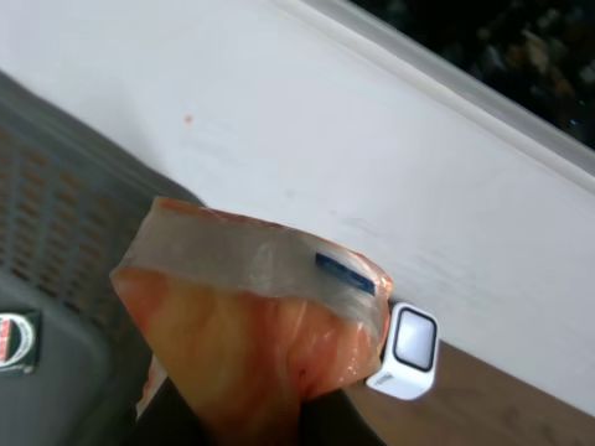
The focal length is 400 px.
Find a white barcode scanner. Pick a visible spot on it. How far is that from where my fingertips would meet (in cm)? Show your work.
Where the fingertips would meet: at (237, 365), depth: about 9.5 cm
White barcode scanner: at (404, 377), depth: about 56.8 cm
Ahead = object depth - fingertip depth = 56.8 - 9.5 = 47.3 cm
Right of the fingertips: about 23.3 cm
Down from the fingertips: about 18.5 cm
Distance = sqrt(ahead^2 + right^2 + down^2) = sqrt(47.3^2 + 23.3^2 + 18.5^2) = 55.9 cm
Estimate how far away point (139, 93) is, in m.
0.530
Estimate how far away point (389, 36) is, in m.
0.425
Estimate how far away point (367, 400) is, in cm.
59.4
